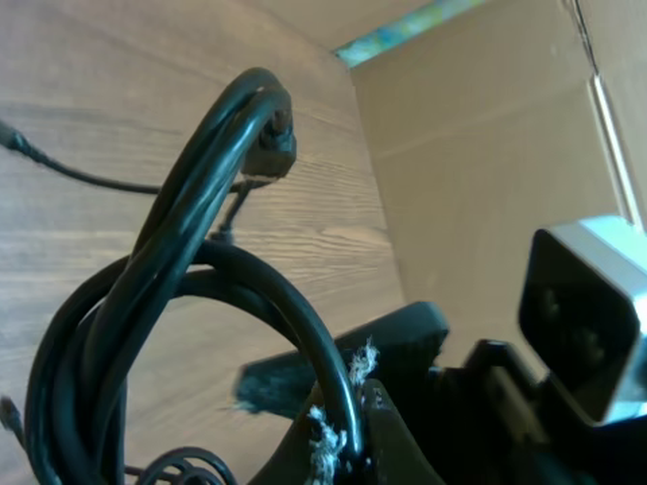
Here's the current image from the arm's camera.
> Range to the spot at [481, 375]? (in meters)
0.164 m
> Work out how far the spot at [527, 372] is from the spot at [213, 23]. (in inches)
24.4 in
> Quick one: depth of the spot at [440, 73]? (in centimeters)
85.2 cm
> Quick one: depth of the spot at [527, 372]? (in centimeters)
15.5 cm
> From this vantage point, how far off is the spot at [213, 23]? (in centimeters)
61.3 cm
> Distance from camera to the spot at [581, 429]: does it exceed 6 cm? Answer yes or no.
yes
